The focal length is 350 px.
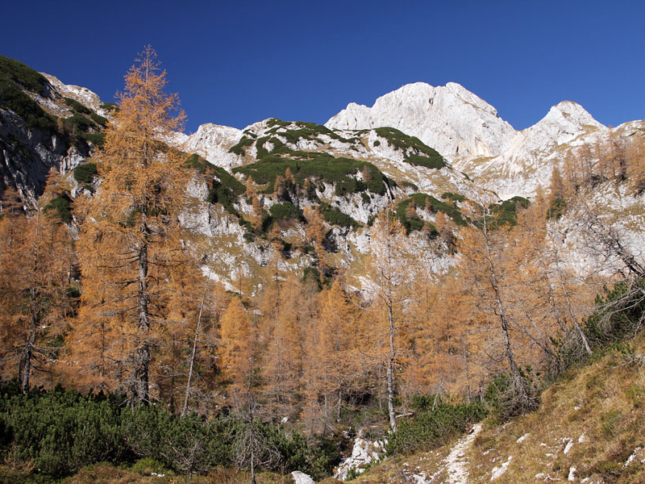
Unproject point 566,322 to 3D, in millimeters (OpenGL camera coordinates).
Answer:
(10301, -3392, -14496)

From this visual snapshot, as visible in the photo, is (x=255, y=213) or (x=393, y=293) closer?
(x=393, y=293)

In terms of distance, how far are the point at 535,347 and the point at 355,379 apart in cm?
1598

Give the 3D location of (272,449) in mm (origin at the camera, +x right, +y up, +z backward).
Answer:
(-1214, -5036, -8558)

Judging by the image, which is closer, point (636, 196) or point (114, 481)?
point (114, 481)

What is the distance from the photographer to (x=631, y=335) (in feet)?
27.9

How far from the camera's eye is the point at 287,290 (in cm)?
4514

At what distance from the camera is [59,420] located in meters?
6.76

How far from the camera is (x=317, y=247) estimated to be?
7032cm

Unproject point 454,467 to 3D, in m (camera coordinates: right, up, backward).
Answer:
(3.23, -5.52, -8.49)

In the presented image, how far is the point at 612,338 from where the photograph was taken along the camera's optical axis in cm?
923

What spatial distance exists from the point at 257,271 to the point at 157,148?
5117 cm

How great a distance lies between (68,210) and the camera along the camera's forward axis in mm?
54735

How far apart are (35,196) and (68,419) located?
6660cm

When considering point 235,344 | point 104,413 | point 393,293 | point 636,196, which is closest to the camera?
point 104,413

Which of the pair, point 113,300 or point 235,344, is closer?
point 113,300

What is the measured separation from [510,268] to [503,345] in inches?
517

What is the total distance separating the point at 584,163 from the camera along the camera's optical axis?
76.3 m

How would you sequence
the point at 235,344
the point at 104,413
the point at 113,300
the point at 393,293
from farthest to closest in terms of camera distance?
1. the point at 235,344
2. the point at 393,293
3. the point at 113,300
4. the point at 104,413

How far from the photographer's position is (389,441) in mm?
12612

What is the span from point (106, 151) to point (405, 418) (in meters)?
15.5

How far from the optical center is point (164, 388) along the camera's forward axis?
2118 cm

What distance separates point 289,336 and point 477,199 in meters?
23.5
